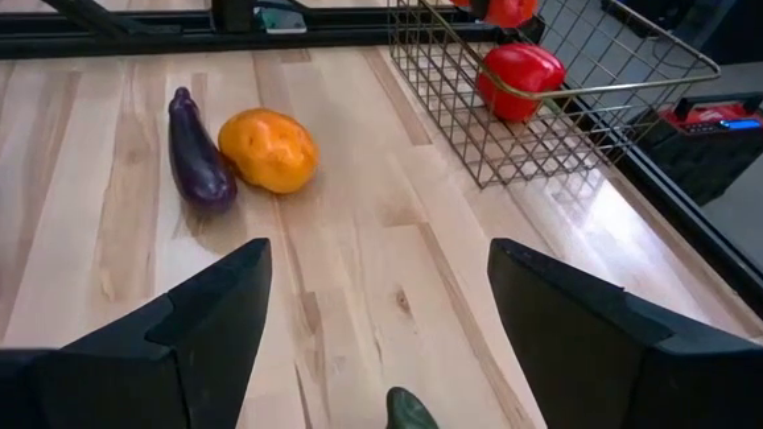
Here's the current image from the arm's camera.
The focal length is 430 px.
depth at the pumpkin ... 341 mm
the pumpkin aperture needed ... 83 mm
